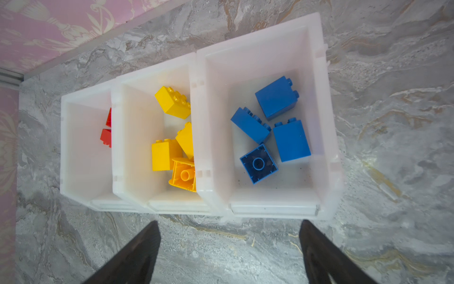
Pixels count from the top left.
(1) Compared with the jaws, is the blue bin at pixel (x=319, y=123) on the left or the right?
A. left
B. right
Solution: B
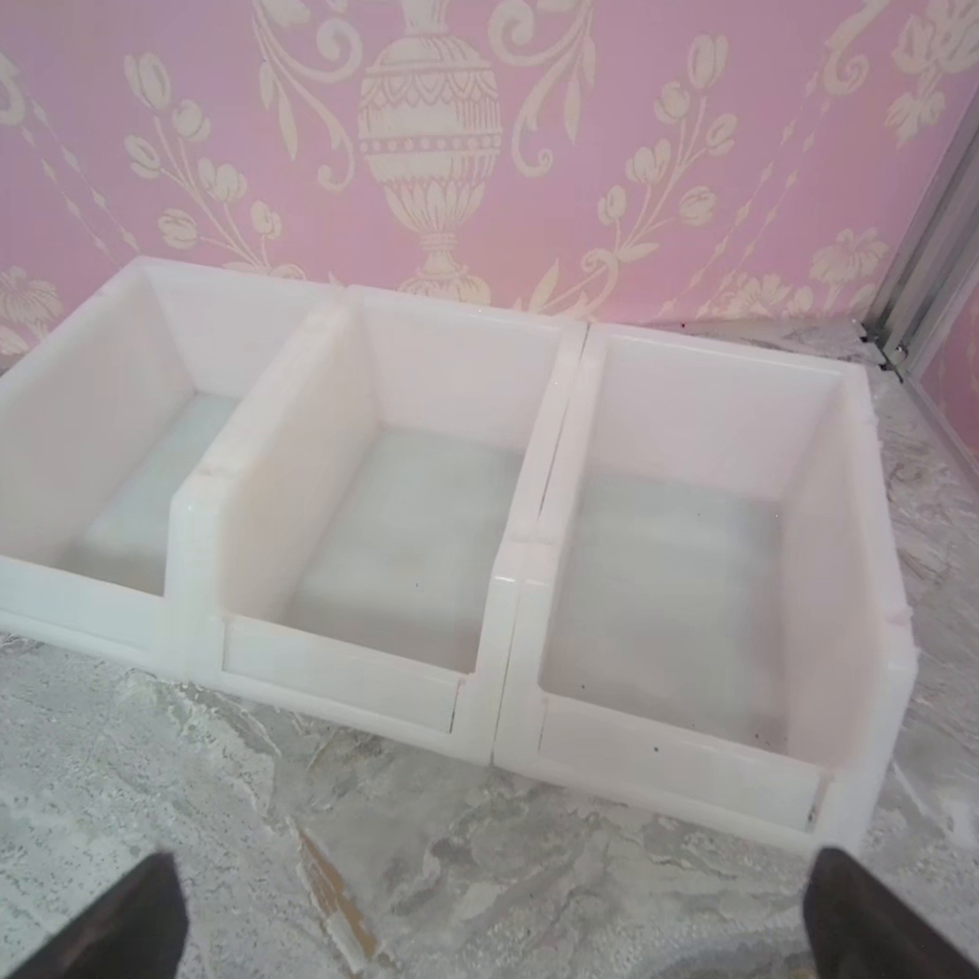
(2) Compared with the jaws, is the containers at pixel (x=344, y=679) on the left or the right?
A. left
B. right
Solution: A
